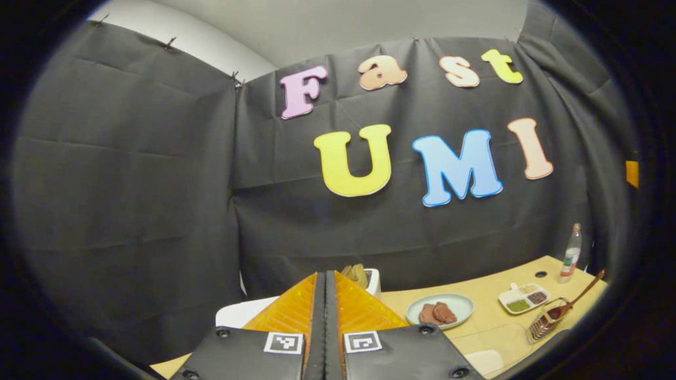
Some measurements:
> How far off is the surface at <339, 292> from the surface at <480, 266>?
about 87.6 cm
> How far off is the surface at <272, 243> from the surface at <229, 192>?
about 42.4 cm
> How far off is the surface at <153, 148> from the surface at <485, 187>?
about 146.2 cm
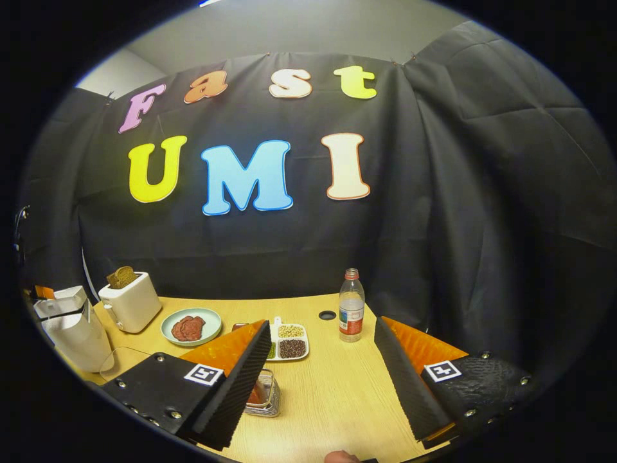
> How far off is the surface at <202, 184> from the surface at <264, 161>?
about 27.4 cm
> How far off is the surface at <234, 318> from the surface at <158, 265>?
about 50.3 cm
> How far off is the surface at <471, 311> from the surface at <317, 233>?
about 62.6 cm
